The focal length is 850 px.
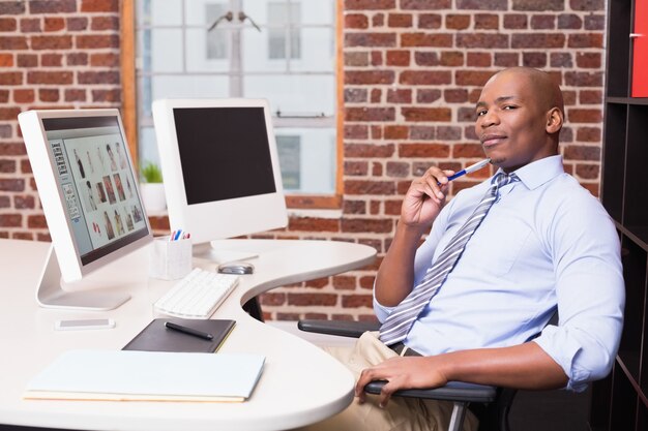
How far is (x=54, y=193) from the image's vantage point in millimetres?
1801

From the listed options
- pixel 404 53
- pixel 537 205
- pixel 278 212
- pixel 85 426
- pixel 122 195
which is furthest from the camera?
pixel 404 53

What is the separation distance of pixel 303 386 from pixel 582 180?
2.66m

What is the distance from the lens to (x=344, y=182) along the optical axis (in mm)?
3809

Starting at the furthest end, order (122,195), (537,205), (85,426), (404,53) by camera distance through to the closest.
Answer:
(404,53) → (122,195) → (537,205) → (85,426)

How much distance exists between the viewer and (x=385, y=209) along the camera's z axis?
3.81m

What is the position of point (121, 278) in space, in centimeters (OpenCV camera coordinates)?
(-55, 17, 230)

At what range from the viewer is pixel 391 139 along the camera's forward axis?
12.4 ft

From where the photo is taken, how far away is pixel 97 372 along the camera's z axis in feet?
4.64

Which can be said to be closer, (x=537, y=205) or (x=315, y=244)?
(x=537, y=205)

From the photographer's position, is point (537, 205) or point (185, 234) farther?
point (185, 234)

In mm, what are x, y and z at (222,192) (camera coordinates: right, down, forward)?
(-313, -70, 2615)

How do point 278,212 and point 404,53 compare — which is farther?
point 404,53

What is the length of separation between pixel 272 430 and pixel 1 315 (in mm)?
862

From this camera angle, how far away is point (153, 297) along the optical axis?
81.9 inches

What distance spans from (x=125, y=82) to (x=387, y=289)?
2.34 meters

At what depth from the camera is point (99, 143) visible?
210 centimetres

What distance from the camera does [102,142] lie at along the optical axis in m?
2.12

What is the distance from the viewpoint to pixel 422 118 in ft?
12.3

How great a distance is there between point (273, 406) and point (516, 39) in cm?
275

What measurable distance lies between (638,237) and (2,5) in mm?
2982

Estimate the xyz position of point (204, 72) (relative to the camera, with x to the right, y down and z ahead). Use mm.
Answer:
(-561, -671, 4004)

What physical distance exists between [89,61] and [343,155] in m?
1.24
